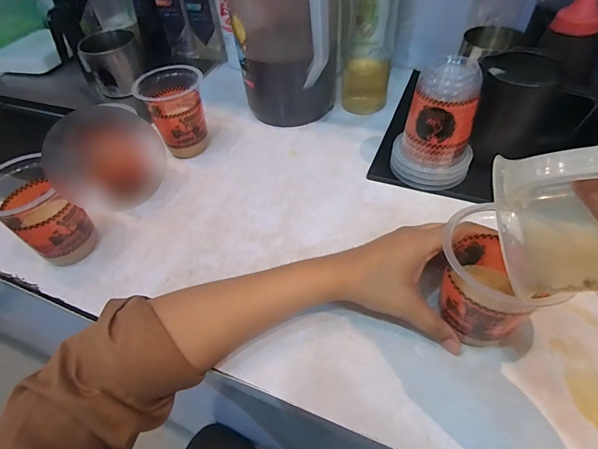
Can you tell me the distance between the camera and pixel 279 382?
32.3 centimetres

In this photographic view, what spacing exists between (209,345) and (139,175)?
0.298 metres

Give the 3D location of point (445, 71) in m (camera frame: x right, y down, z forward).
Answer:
(0.153, -0.160, 0.394)

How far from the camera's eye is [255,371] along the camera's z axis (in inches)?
12.93

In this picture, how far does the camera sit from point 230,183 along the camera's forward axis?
490mm

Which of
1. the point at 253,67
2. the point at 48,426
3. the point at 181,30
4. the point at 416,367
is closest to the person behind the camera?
the point at 48,426

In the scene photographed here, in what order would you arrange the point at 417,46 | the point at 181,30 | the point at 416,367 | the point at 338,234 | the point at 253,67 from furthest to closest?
the point at 181,30 → the point at 417,46 → the point at 253,67 → the point at 338,234 → the point at 416,367

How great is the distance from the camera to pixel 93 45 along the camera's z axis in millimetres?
627

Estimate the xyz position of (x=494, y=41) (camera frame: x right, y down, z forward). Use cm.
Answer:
(25.9, -24.2, 50.0)

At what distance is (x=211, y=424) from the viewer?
2.376 feet

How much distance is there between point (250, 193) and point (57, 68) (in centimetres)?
58.2

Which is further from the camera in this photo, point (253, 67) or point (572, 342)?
point (253, 67)

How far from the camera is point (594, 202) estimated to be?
0.176 metres

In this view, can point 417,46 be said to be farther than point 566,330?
Yes

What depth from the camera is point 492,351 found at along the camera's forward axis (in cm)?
32.8

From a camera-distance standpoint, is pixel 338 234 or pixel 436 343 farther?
pixel 338 234

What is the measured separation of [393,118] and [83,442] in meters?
0.522

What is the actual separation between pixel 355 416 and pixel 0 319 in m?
1.704

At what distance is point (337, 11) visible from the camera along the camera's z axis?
1.678 feet

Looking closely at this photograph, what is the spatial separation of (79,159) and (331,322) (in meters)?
0.322

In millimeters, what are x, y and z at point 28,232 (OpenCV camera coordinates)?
(-271, 9, 362)

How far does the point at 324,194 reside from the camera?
46.9cm

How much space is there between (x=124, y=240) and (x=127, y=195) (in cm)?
8.1
